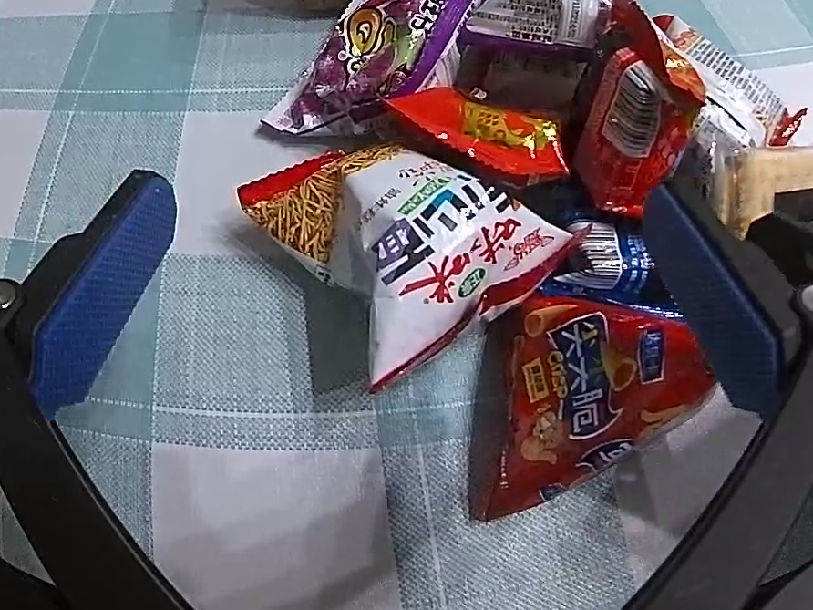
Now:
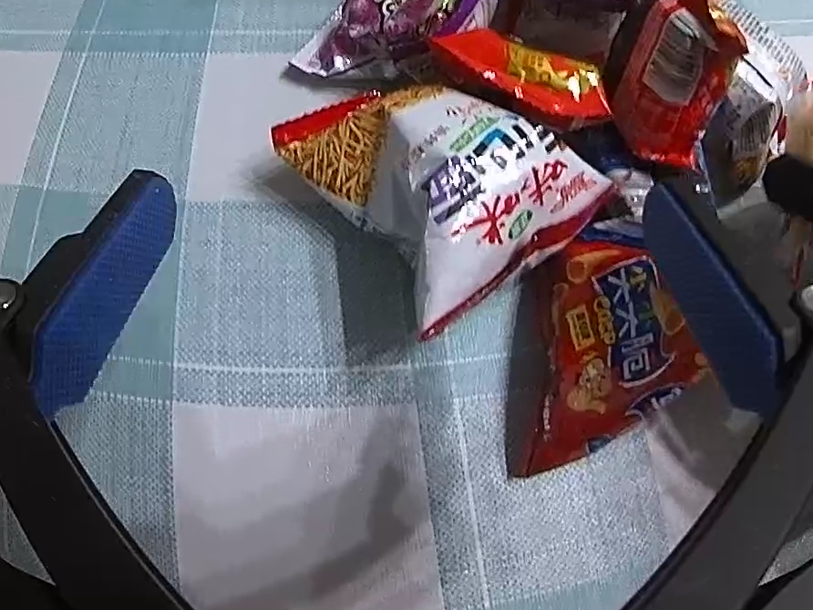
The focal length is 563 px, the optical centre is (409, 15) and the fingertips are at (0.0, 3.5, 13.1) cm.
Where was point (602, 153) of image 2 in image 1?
[565, 206]
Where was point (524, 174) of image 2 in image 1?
[474, 234]
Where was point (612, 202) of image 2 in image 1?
[573, 255]
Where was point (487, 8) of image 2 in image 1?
[448, 65]
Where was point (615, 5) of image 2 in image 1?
[579, 55]
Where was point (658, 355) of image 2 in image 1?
[606, 410]
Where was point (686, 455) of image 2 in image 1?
[649, 494]
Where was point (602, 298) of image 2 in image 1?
[556, 352]
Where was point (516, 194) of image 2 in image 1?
[465, 254]
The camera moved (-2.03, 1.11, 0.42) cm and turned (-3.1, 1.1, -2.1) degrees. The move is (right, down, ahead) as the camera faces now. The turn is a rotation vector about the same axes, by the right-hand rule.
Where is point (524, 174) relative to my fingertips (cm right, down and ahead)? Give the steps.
Same point in image 1: (474, 234)
Lens distortion: small
Corrected for the turn = (474, 234) rotated by (3.1, -1.1, 2.1) degrees = (455, 201)
Parallax in x = 455 - 524 = -69 px
Pixels from centre = 455 - 409 = 46 px
Depth = (focal length * move right - pixels from centre * move ahead) / parallax = (563 * (-2.03) - 46 * 0.42) / (-69) = (-1142.89 - 19.32) / (-69) = -1162.21 / (-69) = 16.8 cm
Right of the camera ~ 3.6 cm
Down from the camera ~ 5.0 cm
Offset = (right, down, depth) - fingertips = (3.6, 5.0, 16.8) - (0.0, 3.5, 13.1) = (3.6, 1.5, 3.7) cm
Between the fingers? no
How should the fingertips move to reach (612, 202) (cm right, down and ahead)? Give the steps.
Same point in image 1: (573, 255)
Lens distortion: noticeable, but triangulation still works here
Corrected for the turn = (573, 255) rotated by (3.1, -1.1, 2.1) degrees = (550, 224)
Parallax in x = 550 - 612 = -62 px
Pixels from centre = 550 - 409 = 141 px
Depth = (focal length * move right - pixels from centre * move ahead) / parallax = (563 * (-2.03) - 141 * 0.42) / (-62) = (-1142.89 - 59.22) / (-62) = -1202.11 / (-62) = 19.4 cm
Right of the camera ~ 7.6 cm
Down from the camera ~ 7.1 cm
Offset = (right, down, depth) - fingertips = (7.6, 7.1, 19.4) - (0.0, 3.5, 13.1) = (7.6, 3.6, 6.3) cm
Between the fingers? no
